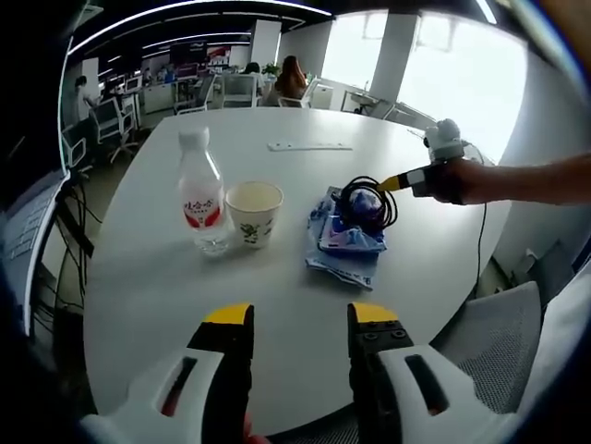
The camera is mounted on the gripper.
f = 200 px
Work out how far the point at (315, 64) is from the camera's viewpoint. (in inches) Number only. 144.1
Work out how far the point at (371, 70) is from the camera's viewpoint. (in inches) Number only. 101.3
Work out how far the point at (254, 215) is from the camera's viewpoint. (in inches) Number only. 9.0
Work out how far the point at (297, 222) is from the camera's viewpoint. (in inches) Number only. 13.1
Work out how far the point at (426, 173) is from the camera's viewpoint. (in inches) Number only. 10.4
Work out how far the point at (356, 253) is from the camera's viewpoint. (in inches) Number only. 11.6
